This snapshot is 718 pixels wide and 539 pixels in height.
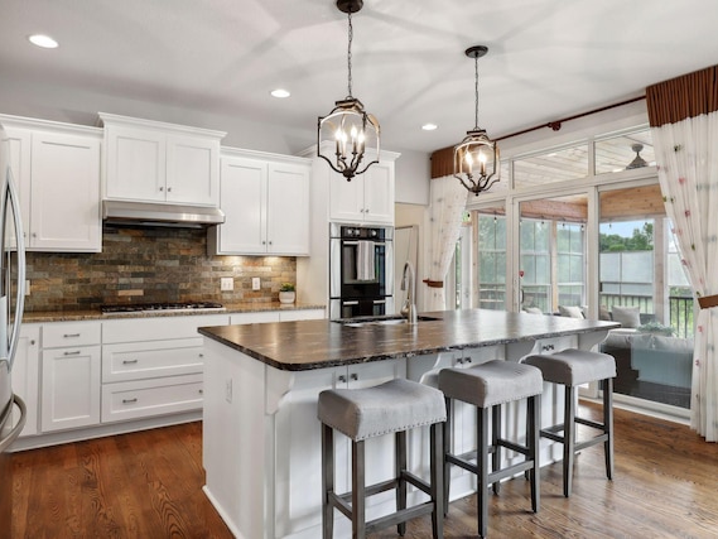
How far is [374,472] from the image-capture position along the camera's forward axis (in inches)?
87.9

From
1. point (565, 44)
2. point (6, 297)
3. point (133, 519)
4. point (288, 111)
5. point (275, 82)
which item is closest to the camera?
point (6, 297)

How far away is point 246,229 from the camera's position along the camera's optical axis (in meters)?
4.36

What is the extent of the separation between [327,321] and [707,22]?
2.93 meters

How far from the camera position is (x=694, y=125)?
353 cm

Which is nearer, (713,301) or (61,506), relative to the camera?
(61,506)

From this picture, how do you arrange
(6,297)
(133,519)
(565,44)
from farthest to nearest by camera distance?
1. (565,44)
2. (133,519)
3. (6,297)

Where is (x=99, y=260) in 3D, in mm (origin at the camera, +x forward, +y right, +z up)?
(3956, -2210, 76)

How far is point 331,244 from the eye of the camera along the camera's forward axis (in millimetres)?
4473

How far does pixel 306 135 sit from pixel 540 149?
2455 millimetres

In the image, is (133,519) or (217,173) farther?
(217,173)

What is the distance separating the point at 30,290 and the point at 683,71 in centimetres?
528

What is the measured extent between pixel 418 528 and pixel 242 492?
0.85 m

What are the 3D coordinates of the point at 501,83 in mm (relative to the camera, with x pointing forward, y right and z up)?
(3802, 1150, 1497)

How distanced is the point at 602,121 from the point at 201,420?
14.5 ft

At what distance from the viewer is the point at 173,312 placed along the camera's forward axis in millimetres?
3678

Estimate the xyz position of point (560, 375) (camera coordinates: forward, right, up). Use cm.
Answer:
(261, 111, -58)

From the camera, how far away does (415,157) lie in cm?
594

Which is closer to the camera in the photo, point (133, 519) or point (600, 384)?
point (133, 519)

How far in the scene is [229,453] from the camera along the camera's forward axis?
89.1 inches

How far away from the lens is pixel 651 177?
395cm

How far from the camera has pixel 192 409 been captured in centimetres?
376

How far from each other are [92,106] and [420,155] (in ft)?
12.0
